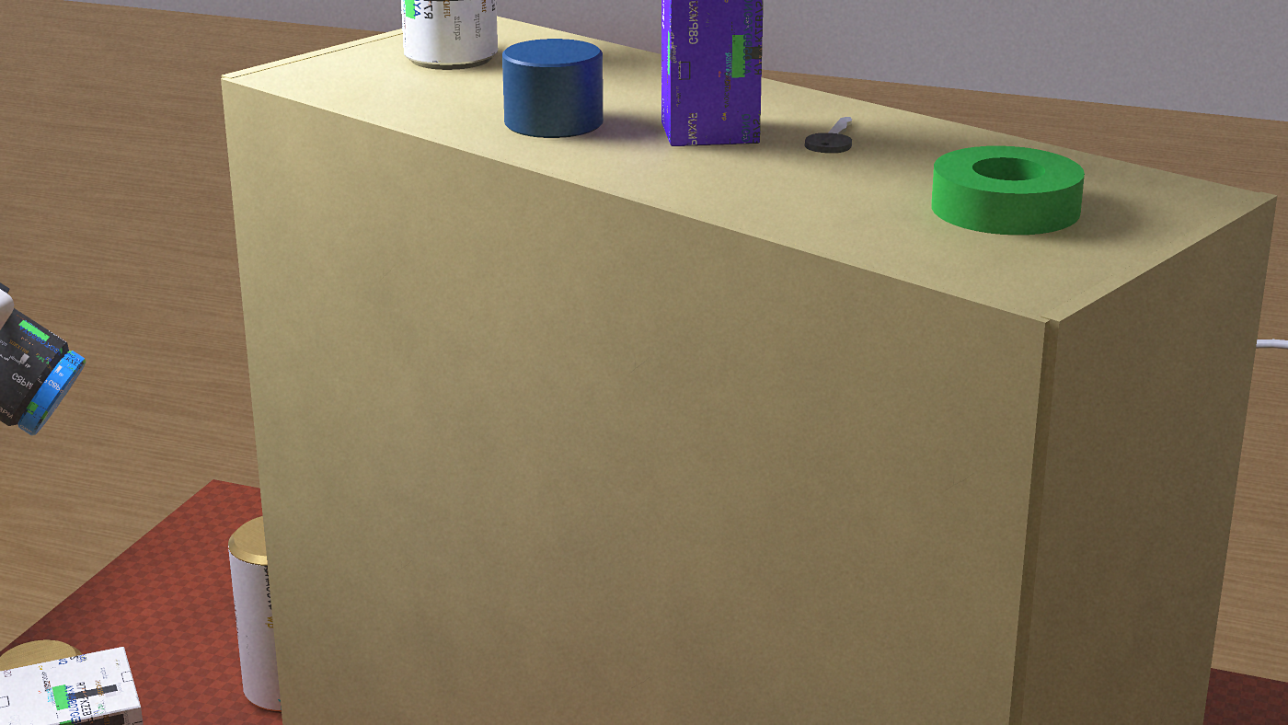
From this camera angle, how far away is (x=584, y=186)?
89.4 cm

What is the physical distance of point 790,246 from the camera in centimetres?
82.3

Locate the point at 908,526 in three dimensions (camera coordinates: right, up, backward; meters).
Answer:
(0.113, -0.070, -0.827)

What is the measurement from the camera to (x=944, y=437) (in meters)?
0.798

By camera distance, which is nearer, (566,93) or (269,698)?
(566,93)

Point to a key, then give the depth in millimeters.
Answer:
(831,139), 947 millimeters

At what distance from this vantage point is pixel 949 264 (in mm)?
803

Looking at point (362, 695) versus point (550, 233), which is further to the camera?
point (362, 695)

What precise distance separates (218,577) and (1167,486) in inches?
32.34

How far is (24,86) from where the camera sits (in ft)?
18.675

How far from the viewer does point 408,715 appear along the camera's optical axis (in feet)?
3.717

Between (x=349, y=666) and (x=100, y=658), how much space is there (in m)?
0.148

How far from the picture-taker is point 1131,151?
511.5 cm

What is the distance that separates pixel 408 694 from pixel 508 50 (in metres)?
0.391

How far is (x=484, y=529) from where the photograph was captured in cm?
102.7

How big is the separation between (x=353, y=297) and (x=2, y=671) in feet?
0.965

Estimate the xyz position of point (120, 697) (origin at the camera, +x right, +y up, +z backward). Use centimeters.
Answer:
(-28.7, -18.4, -105.7)

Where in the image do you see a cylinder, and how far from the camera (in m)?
(553, 87), 0.948 m
